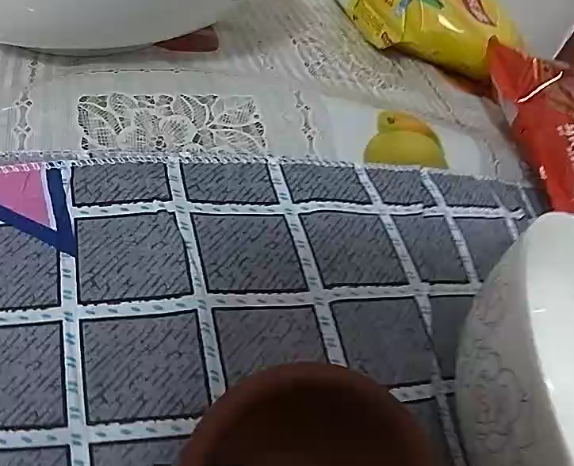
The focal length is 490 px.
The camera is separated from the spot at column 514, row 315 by 121 mm.
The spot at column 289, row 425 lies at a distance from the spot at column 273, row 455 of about 9 mm.
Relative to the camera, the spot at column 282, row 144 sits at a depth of 214 mm.
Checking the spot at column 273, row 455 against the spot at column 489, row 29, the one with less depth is the spot at column 273, row 455.
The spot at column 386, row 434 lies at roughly 118 mm from the camera.
